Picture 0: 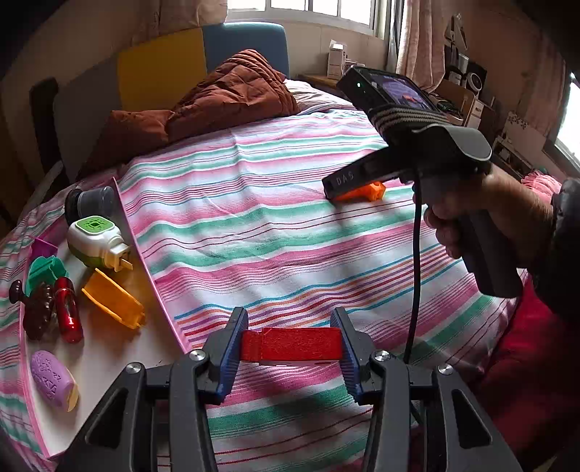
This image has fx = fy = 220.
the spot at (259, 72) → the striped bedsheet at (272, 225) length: 0.50 metres
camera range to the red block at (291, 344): 0.09 metres
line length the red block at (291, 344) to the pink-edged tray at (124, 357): 0.14 metres
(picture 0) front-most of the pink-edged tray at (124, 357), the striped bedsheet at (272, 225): the pink-edged tray
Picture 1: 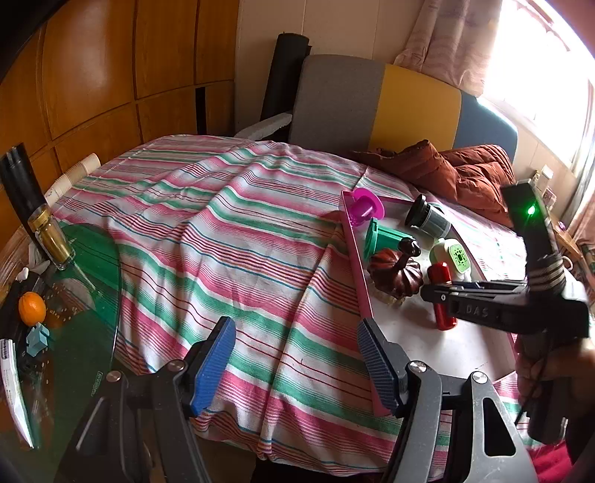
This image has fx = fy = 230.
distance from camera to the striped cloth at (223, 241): 0.28 metres
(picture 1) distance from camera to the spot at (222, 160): 0.44 metres
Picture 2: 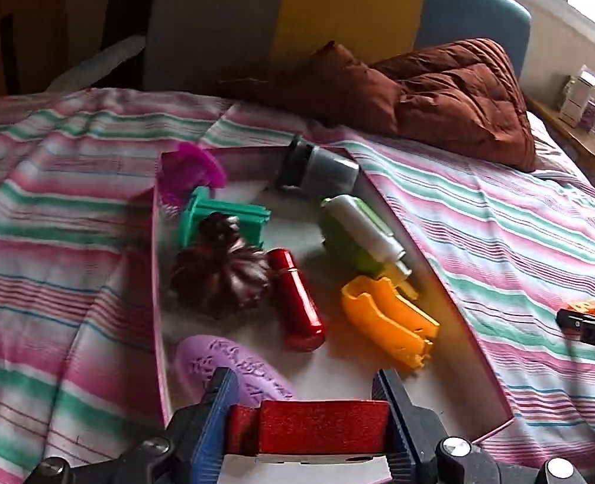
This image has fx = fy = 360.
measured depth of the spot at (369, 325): 0.22 metres
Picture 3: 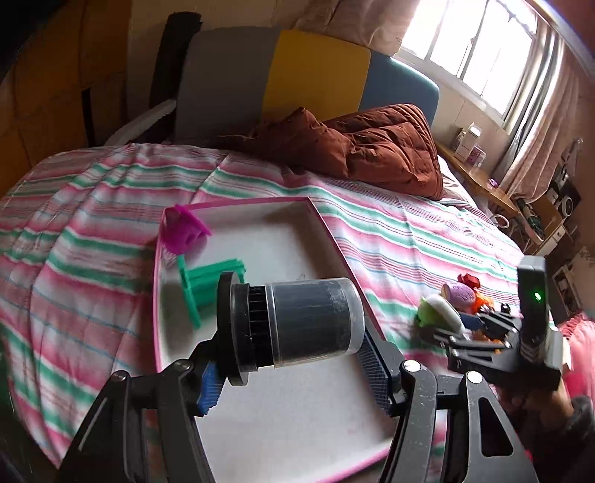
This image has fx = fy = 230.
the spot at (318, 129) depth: 0.35 metres
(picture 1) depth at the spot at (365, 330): 0.11 metres
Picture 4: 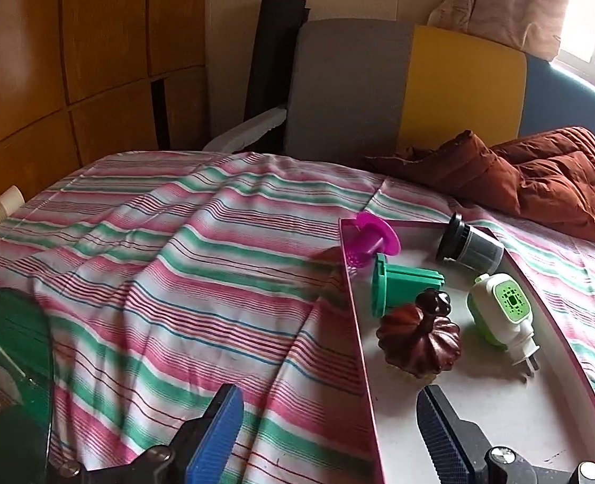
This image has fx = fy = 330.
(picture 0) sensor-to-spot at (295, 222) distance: 0.22 metres
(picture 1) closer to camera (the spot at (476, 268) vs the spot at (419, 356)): the spot at (419, 356)
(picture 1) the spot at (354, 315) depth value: 0.22 metres
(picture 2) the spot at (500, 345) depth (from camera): 0.25 metres
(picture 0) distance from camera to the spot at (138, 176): 0.27 metres
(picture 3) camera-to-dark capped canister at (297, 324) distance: 0.09 metres
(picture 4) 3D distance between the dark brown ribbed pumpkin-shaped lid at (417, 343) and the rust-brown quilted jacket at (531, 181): 0.44 metres
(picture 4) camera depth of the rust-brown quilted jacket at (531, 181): 0.45 metres
